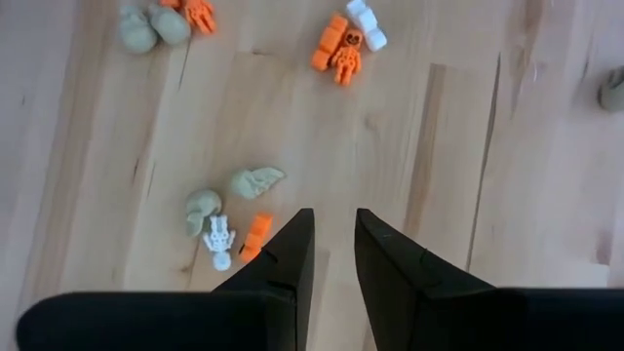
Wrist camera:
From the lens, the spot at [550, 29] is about 21 cm away.
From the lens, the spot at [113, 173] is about 22 cm away.
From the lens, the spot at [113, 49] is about 22 cm away.
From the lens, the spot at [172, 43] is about 21 cm away.
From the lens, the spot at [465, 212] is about 21 cm away.
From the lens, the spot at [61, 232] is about 22 cm away.
